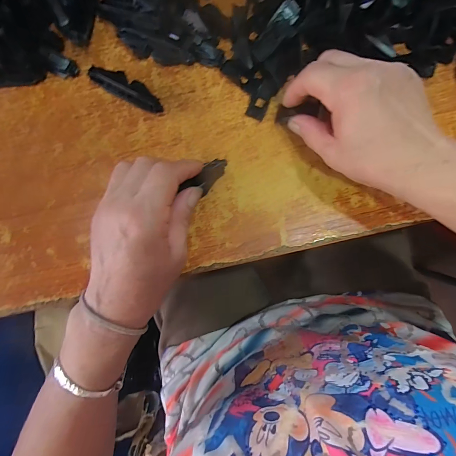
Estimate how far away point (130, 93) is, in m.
0.285
